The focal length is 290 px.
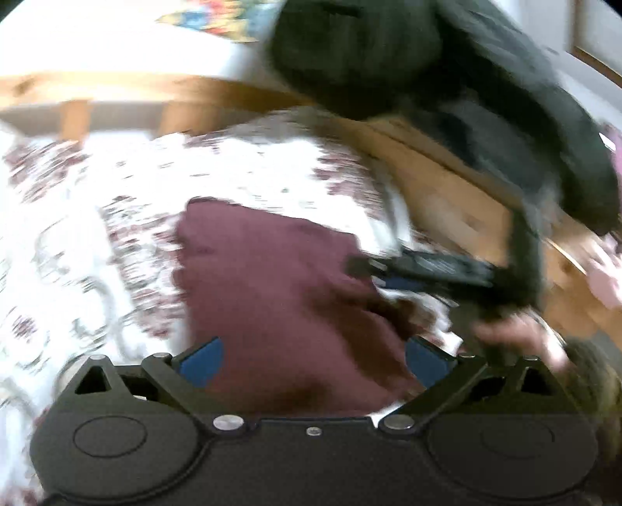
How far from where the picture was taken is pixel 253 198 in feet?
1.30

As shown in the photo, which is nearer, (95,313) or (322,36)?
(95,313)

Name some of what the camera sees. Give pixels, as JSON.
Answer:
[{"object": "small maroon garment", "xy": [280, 295]}]

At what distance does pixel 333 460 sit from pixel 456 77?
1.580ft

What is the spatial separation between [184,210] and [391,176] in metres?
0.40

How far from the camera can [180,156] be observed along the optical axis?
0.40 meters

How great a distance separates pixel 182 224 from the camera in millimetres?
303

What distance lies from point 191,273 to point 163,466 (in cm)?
25.9

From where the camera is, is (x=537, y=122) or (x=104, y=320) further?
(x=537, y=122)

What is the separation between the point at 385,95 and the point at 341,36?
4.45 inches

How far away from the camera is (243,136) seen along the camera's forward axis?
456 millimetres

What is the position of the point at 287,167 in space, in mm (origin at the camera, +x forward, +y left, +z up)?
(438, 44, 158)

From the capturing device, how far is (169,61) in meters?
0.38

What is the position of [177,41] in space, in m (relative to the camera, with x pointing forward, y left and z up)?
(0.365, 0.253, 0.414)

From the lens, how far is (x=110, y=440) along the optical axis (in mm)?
43

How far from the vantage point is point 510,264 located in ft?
0.67

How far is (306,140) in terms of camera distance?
0.46 m

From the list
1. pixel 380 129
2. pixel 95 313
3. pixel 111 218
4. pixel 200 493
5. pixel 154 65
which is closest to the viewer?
pixel 200 493
